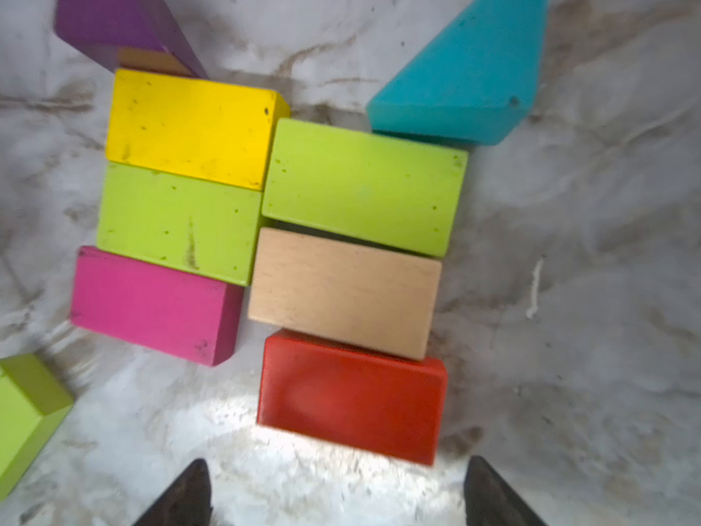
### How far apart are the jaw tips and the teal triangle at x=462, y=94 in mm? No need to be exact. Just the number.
99

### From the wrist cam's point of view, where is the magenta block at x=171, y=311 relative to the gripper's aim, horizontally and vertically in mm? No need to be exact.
59 left, 26 up

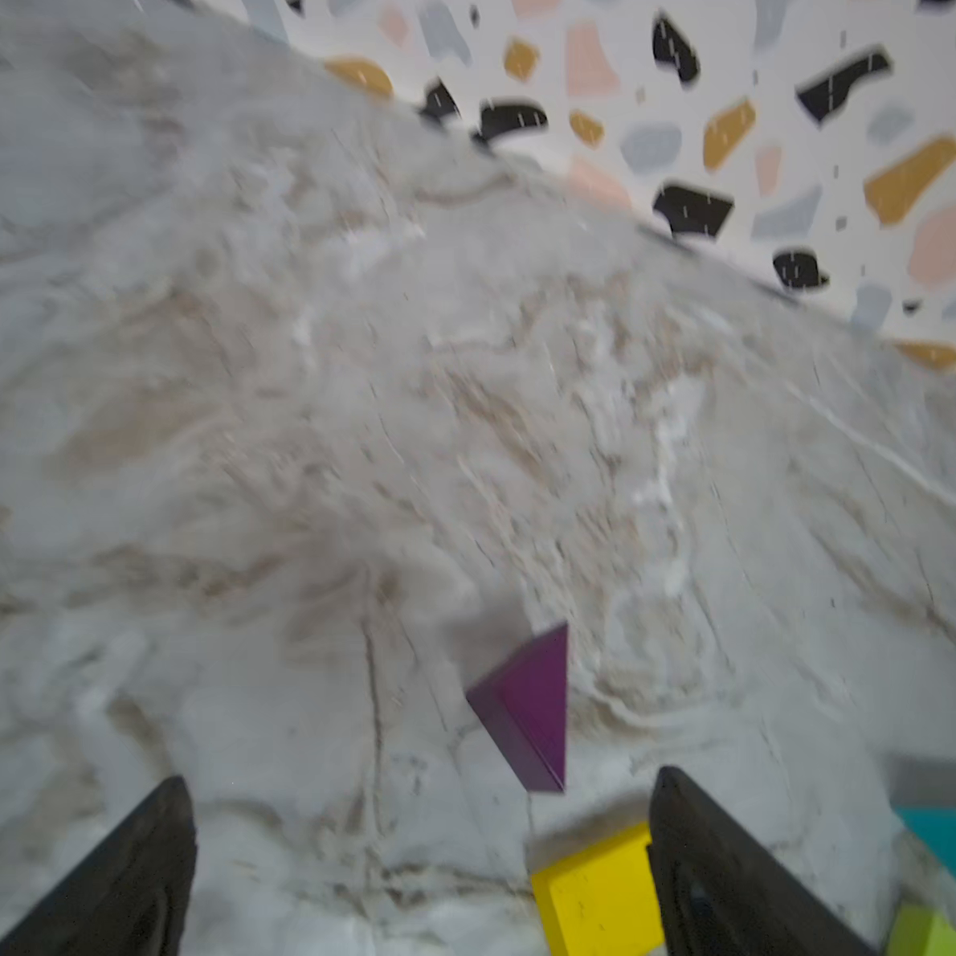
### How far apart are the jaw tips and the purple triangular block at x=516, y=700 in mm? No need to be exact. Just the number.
104

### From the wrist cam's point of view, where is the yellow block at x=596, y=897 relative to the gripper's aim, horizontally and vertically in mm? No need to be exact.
62 right, 115 down

